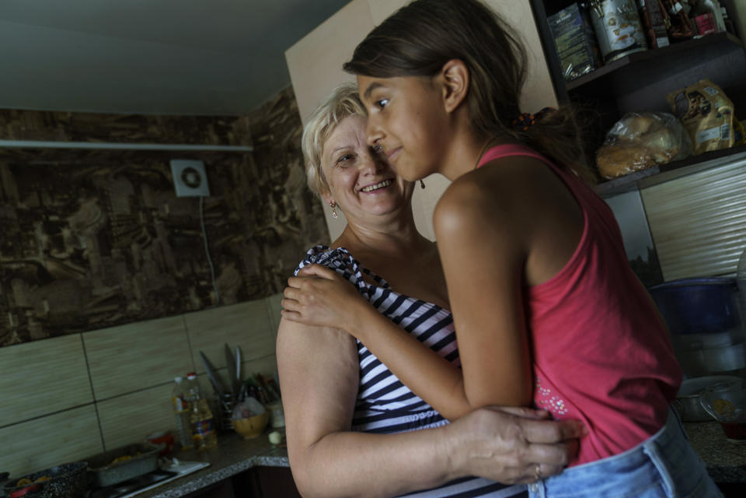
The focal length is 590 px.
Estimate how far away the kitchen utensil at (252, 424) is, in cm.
242.6
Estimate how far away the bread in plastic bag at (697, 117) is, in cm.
140.6
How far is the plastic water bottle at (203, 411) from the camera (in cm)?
247.1
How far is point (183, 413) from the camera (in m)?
2.490
